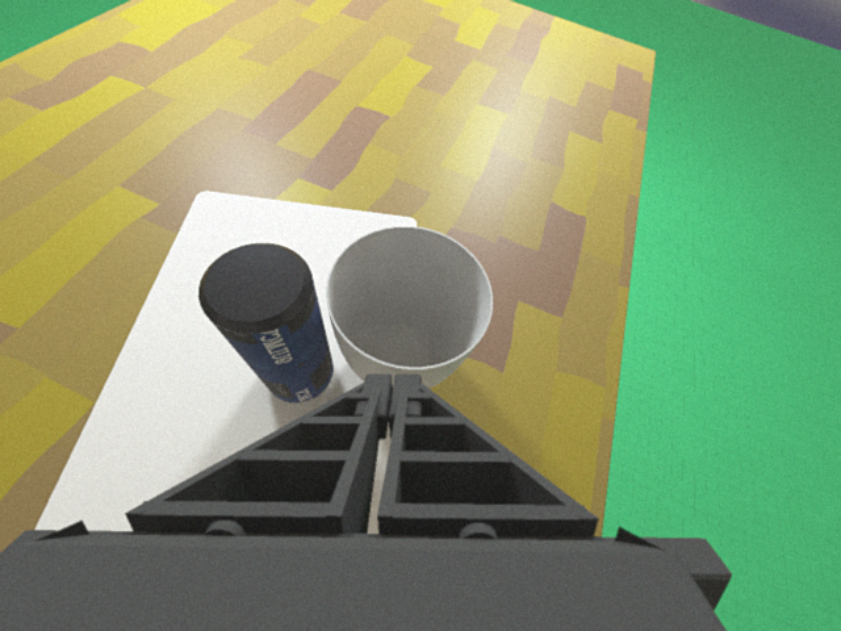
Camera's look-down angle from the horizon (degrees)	61
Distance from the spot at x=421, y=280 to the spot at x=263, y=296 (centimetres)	14
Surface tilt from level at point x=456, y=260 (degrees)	89
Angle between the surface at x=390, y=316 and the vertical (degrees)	22
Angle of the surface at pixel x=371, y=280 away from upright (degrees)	7
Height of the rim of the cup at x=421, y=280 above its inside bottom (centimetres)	11
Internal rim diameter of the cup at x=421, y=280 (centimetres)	10
